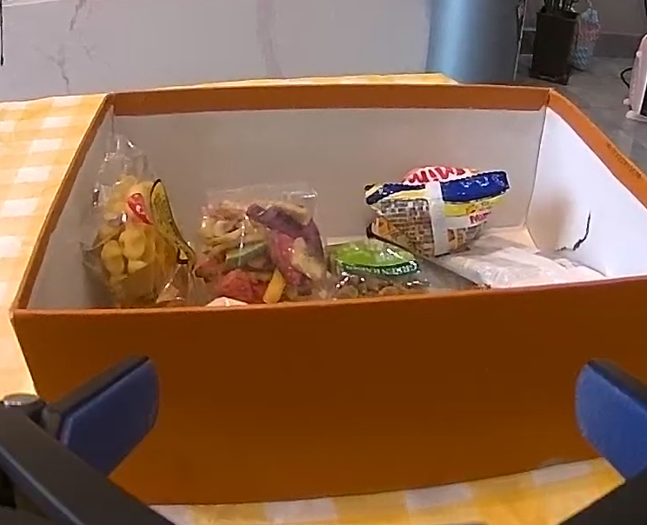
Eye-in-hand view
| the green packet at pixel column 376, row 267 depth estimate | 37 centimetres. |
| nearer to lens (the orange cardboard box at pixel column 372, row 406 / the striped bag at pixel column 442, row 206) | The orange cardboard box. |
| the bin at pixel column 476, row 15 distance from lens | 149 centimetres. |
| the orange cardboard box at pixel column 372, row 406 ↔ the spot at column 531, row 407 distance | 7 centimetres. |
| closer: the spot at column 503, row 166 or the mixed vegetable crisp bag at pixel column 259, row 249 | The mixed vegetable crisp bag at pixel column 259, row 249. |
| farther from viewpoint the spot at column 531, row 407 vs the yellow chip bag at pixel column 133, row 245 | The yellow chip bag at pixel column 133, row 245. |
| the spot at column 70, row 202 distance from viewpoint | 28 centimetres. |
| viewer distance to the spot at column 467, row 426 | 27 centimetres. |
